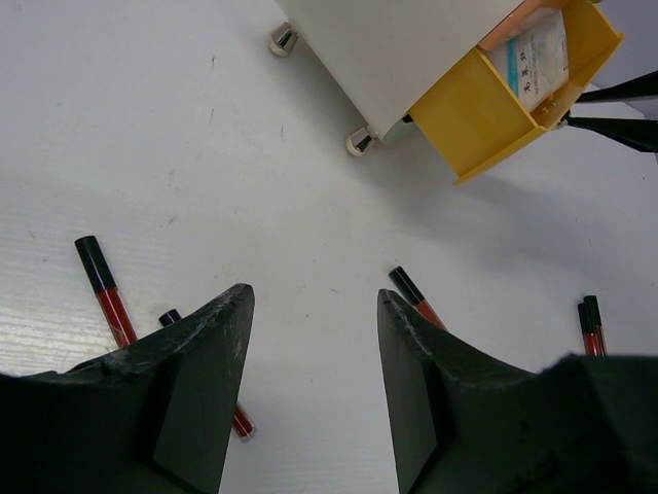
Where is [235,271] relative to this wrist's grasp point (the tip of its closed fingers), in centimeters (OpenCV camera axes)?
(-6.6, -0.1, 16.2)

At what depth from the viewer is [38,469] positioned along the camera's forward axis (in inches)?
1.87

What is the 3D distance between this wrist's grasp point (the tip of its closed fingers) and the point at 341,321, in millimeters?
197

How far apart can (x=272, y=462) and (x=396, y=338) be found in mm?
226

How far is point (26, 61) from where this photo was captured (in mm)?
285

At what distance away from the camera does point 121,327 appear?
0.842 feet

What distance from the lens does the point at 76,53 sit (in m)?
0.303

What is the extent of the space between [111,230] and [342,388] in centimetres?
21.0

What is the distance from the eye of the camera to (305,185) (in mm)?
364

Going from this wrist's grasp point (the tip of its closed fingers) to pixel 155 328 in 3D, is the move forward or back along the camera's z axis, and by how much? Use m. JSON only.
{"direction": "forward", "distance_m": 0.124}

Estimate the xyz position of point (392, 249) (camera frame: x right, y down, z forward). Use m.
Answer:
(0.061, -0.001, 0.389)

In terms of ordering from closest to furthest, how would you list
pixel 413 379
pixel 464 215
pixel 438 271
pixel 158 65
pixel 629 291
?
1. pixel 413 379
2. pixel 158 65
3. pixel 438 271
4. pixel 464 215
5. pixel 629 291

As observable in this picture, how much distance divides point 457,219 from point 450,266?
0.188 feet

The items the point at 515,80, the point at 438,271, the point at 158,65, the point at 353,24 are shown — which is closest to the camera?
the point at 353,24

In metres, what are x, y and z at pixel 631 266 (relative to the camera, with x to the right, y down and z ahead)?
(0.448, 0.022, 0.590)

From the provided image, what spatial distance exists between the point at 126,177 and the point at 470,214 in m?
0.348

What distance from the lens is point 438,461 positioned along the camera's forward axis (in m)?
0.068

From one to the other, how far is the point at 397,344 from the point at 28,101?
313 mm

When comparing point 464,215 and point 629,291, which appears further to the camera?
point 629,291

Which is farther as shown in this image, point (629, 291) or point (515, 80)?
point (629, 291)

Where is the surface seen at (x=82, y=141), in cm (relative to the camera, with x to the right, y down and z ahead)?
(-17.7, -7.8, 28.7)

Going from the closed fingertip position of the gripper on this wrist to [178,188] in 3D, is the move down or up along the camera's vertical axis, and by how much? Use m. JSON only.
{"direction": "up", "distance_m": 0.064}

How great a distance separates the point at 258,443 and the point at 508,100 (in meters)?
0.282

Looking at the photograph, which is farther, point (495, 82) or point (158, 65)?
point (158, 65)

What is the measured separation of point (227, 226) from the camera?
31.9 centimetres

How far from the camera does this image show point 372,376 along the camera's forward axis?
34.0 centimetres

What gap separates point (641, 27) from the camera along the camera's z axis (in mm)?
612
